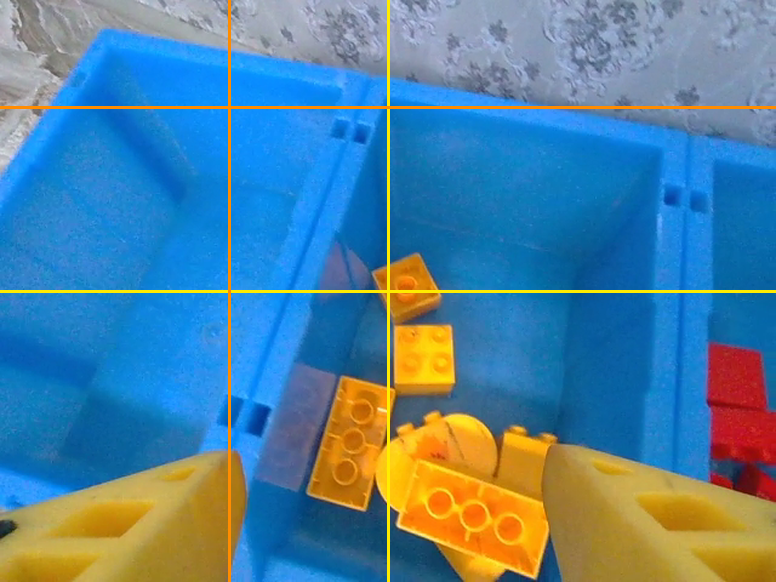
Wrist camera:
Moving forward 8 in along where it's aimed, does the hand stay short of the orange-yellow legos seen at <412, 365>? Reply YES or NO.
NO.
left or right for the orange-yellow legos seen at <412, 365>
Right.
